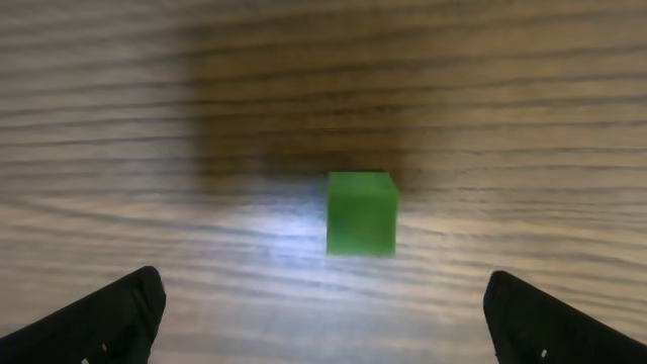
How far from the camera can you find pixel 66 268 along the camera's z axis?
171 millimetres

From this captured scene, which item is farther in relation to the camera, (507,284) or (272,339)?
(272,339)

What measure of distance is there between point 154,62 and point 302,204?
90mm

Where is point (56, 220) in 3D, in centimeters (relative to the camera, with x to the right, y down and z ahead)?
(-13.2, 1.8, 16.4)

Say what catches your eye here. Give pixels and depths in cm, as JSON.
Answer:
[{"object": "green cube", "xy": [361, 215], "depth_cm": 12.5}]

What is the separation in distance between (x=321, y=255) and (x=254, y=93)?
81 mm

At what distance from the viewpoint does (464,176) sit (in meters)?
0.151

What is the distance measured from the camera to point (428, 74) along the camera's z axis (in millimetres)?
140

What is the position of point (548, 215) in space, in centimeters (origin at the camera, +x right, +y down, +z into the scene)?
(10.7, 1.4, 15.4)

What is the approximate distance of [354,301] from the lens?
0.167 meters

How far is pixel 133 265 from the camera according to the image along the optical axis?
168mm

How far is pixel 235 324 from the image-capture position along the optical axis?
0.569 ft

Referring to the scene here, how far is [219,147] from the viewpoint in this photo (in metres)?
0.151

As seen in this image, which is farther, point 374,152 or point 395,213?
point 374,152

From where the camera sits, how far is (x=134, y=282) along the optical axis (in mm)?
86

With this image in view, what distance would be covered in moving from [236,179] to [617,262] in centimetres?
18.7

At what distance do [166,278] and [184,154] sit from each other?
66 mm

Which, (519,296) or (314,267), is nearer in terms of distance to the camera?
(519,296)
